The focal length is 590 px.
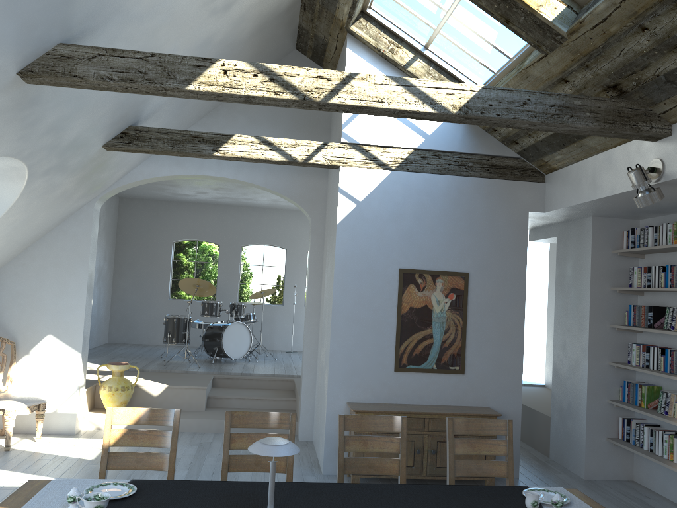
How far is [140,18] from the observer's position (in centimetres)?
423

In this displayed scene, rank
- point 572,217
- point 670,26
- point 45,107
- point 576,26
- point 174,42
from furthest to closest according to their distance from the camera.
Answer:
1. point 572,217
2. point 174,42
3. point 45,107
4. point 576,26
5. point 670,26

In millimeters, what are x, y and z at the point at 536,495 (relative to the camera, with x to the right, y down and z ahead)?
(1034, 1259, 3063)

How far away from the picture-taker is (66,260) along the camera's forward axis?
6.83 metres

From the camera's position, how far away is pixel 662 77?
12.9 feet

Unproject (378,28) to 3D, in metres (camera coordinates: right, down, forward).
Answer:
(0.41, -2.31, 6.01)

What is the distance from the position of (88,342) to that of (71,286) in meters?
0.72

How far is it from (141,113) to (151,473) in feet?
11.3

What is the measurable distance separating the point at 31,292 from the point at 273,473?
5151 mm

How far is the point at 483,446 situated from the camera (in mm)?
4010

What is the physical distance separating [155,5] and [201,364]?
252 inches

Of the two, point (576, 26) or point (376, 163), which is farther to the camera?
point (376, 163)

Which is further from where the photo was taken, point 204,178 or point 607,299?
point 204,178

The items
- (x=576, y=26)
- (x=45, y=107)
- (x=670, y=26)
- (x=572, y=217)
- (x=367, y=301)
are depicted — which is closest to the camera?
(x=670, y=26)

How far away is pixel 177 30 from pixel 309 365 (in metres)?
4.05

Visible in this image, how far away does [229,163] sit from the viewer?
7117mm

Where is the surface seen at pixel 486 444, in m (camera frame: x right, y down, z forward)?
(1.02, 1.31, 4.02)

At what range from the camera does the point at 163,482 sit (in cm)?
316

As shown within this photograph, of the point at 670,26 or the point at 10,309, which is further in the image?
the point at 10,309

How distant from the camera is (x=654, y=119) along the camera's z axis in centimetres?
429

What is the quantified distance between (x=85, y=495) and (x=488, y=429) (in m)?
2.57

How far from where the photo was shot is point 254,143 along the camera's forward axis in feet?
19.4

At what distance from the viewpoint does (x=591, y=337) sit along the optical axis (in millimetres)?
6217
